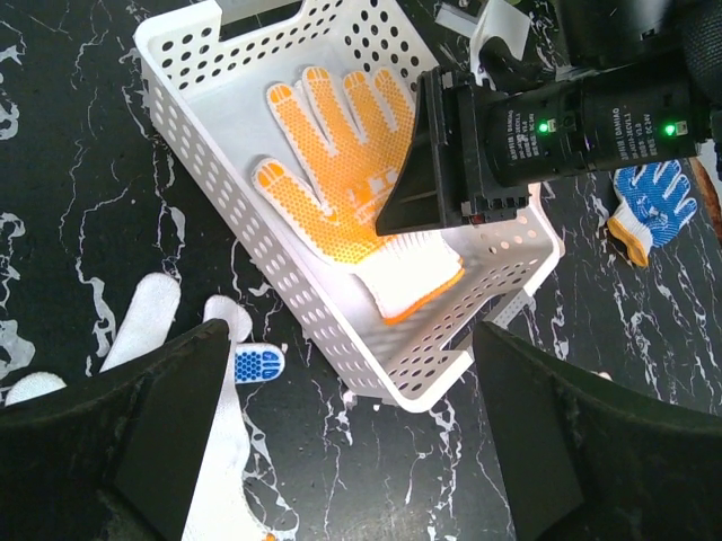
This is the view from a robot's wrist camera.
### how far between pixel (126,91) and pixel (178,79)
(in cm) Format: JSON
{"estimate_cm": 4.8}

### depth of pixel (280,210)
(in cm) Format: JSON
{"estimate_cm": 35.0}

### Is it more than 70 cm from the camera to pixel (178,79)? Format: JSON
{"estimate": false}

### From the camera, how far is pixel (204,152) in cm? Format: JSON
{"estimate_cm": 28.3}

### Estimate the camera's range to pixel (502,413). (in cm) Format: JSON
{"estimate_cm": 11.9}

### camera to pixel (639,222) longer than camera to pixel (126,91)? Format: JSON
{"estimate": true}

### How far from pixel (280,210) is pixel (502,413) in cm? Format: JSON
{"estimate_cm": 26.6}

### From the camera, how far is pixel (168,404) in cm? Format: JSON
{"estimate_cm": 10.2}

